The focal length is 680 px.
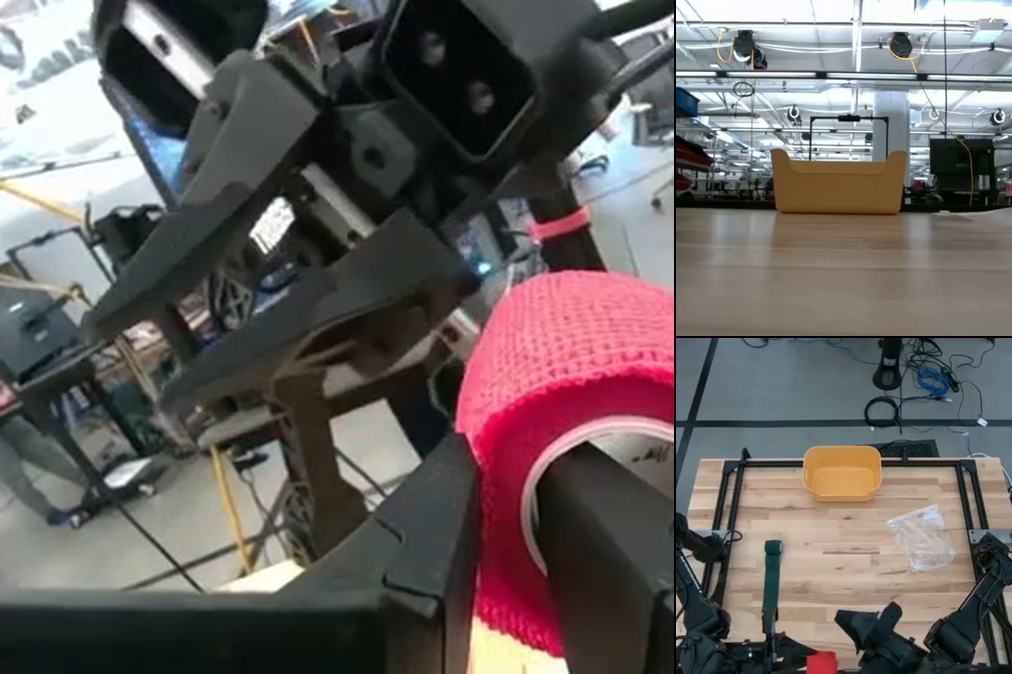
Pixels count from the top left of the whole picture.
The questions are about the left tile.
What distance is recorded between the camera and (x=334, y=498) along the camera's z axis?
69.1 cm

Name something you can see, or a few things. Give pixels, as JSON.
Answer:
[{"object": "red roll", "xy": [635, 452]}]

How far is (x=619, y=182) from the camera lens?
15.014ft

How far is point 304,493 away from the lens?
0.687 metres

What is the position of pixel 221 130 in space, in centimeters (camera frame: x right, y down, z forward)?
(-3.1, -5.7, 19.3)

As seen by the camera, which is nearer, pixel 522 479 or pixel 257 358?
pixel 522 479

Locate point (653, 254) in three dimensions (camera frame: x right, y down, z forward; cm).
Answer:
(185.9, -48.5, 371.1)

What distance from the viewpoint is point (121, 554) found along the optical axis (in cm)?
370.9

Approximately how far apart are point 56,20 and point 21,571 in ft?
10.887

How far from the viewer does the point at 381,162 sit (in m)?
0.197

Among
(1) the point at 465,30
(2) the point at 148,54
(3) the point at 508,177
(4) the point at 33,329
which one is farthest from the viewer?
(4) the point at 33,329

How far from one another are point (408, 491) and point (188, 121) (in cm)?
18.2

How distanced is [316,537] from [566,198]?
410 mm

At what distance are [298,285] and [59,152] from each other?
5515 millimetres

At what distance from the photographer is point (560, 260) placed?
1.870ft

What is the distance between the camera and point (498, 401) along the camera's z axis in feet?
0.309

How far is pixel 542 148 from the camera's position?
0.182 metres

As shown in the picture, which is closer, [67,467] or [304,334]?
[304,334]
